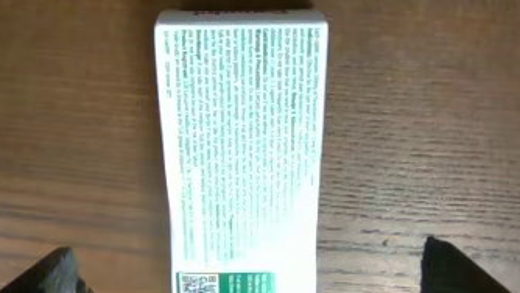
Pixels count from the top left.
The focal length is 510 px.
Q: Tell me how far the end effector's fingertips are from the white-and-green carton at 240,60.
(A) 14.2 cm (B) 7.1 cm
A: B
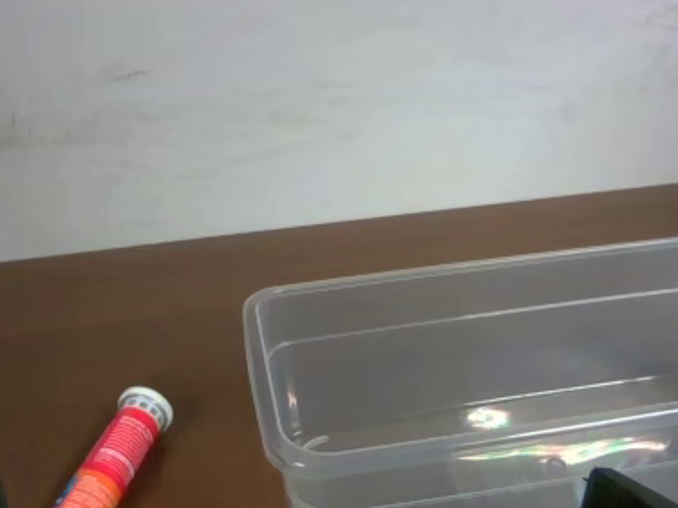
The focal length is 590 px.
Q: Tell me how far the end effector's fingertips are from the container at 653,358.
(A) 35.9 cm (B) 63.0 cm
A: A
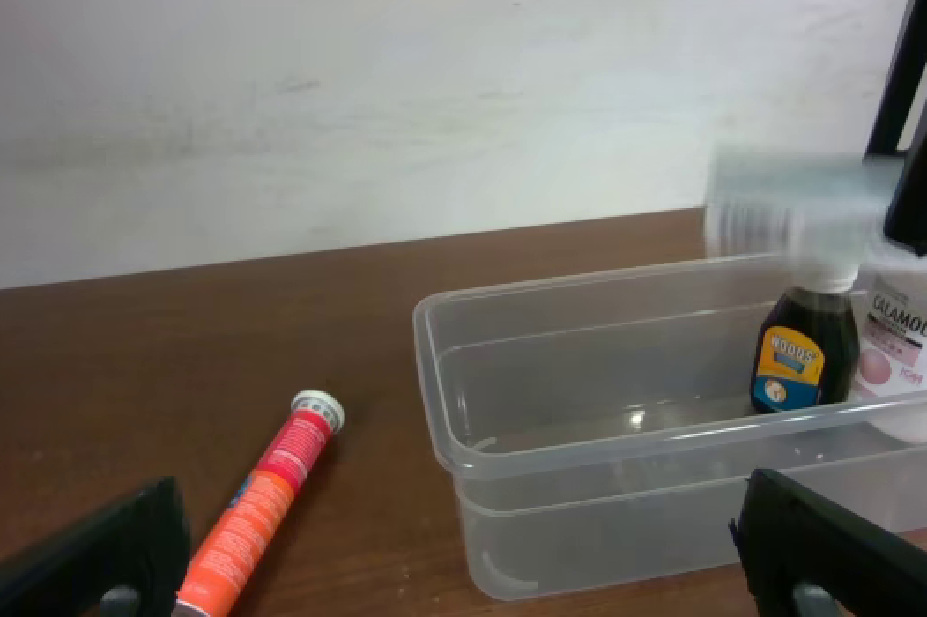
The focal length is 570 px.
Q: Tell me how far the end effector's fingertips are from the container at 601,466.
(A) 19.3 cm (B) 27.5 cm (C) 13.6 cm (D) 39.1 cm
A: C
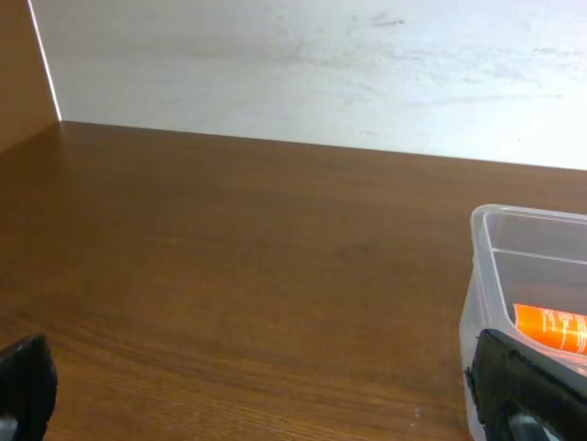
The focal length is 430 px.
Q: Tell me how far the end effector's fingertips are from the container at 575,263.
(A) 28.3 cm (B) 44.9 cm
A: A
